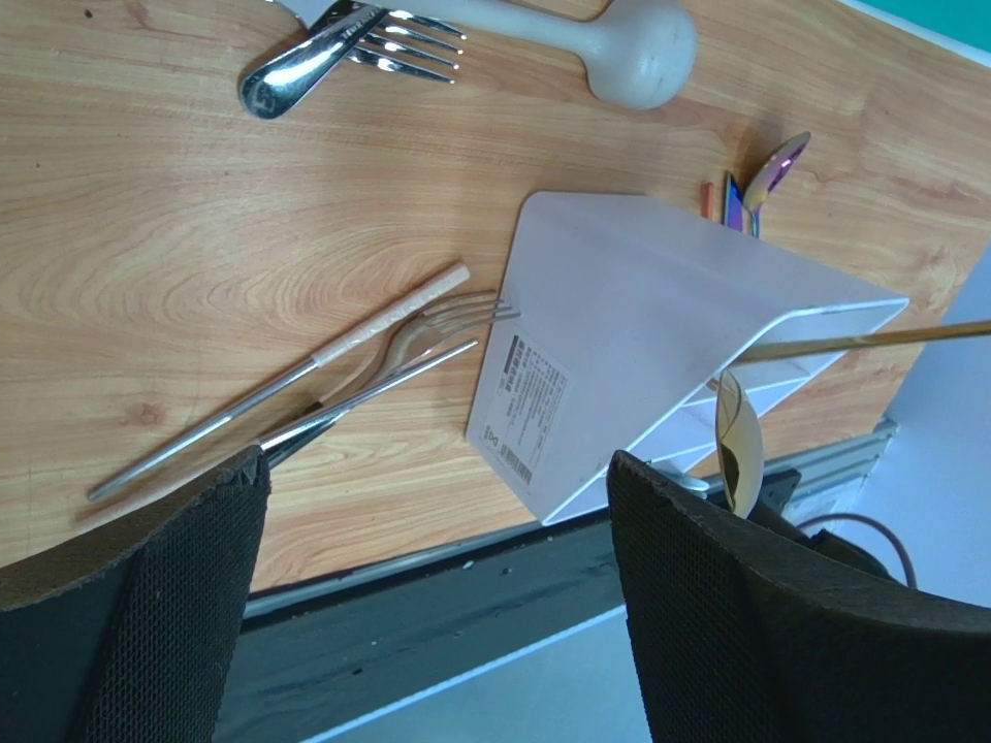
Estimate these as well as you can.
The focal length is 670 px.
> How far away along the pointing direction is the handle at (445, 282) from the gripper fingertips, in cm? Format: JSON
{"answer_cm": 14.5}
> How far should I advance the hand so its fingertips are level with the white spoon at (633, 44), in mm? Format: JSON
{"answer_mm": 196}
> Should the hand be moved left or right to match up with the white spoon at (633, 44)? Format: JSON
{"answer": "right"}
